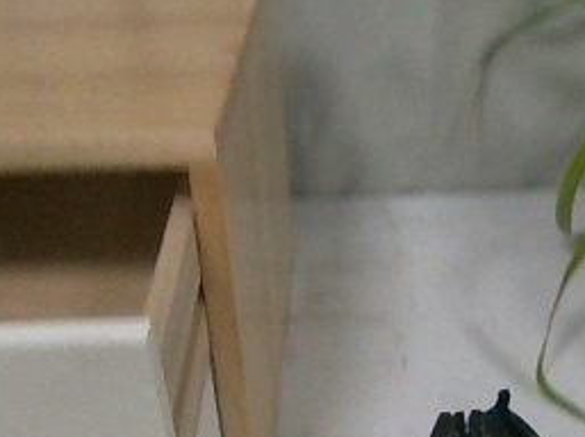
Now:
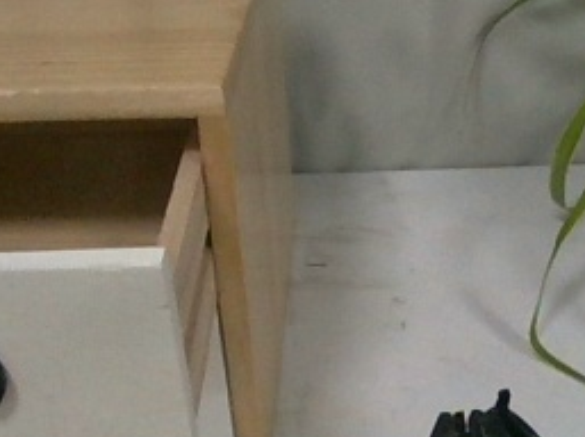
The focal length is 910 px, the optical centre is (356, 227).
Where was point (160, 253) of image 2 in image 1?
[146, 325]
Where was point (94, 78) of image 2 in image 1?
[80, 123]
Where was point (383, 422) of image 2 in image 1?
out of view
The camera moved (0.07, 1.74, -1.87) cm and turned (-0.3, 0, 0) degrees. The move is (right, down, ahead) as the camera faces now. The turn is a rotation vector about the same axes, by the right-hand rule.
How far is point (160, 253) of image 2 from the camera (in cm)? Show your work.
Match in image 1: (146, 325)
Lens distortion: small
Corrected for the turn = (146, 325) rotated by (0.3, 0, 0) degrees = (146, 320)
Disparity in y = 320 - 253 = 67 px
Pixels from centre = 320 - 227 = 93 px
Depth = (focal length * move down - pixels from centre * move ahead) / disparity = (910 * 1.74 - 93 * (-1.87)) / 67 = (1583.4 - (-173.91)) / 67 = 1757.31 / 67 = 26.2 cm
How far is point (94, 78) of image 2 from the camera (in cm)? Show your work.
Match in image 1: (80, 123)
Lens distortion: small
Corrected for the turn = (80, 123) rotated by (0.3, 0, 0) degrees = (80, 118)
Disparity in y = 118 - 78 = 40 px
Pixels from centre = 118 - 227 = -109 px
Depth = (focal length * move down - pixels from centre * move ahead) / disparity = (910 * 1.74 - (-109) * (-1.87)) / 40 = (1583.4 - 203.83) / 40 = 1379.57 / 40 = 34.5 cm
